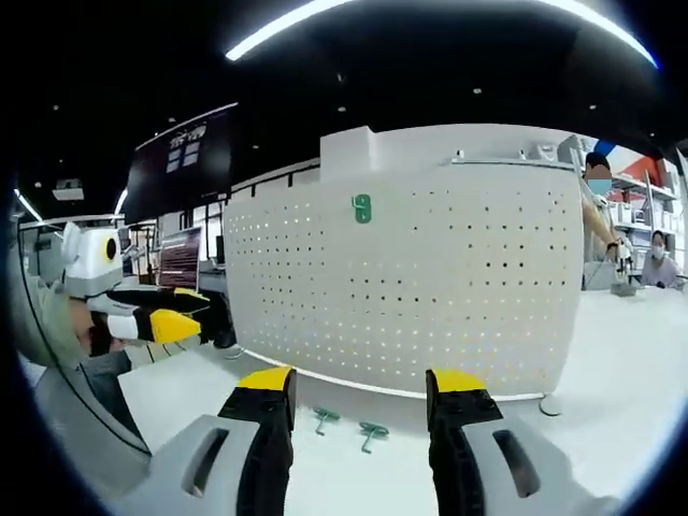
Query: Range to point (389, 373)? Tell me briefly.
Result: About 0.351 m from the camera.
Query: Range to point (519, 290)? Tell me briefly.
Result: About 0.258 m from the camera.
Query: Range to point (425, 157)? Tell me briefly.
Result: About 2.527 m from the camera.
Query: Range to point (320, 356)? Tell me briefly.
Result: About 0.404 m from the camera.
